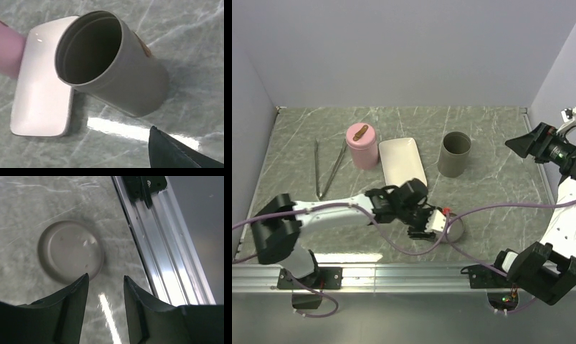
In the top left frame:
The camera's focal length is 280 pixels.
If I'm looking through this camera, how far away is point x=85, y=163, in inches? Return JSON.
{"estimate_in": 19.0}

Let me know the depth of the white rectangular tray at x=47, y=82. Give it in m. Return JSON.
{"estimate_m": 0.574}

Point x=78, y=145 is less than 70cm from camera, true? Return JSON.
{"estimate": true}

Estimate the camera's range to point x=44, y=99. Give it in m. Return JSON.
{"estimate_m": 0.565}

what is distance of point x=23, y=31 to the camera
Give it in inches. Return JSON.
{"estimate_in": 27.5}

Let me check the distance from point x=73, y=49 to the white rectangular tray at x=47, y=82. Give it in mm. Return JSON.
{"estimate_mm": 191}

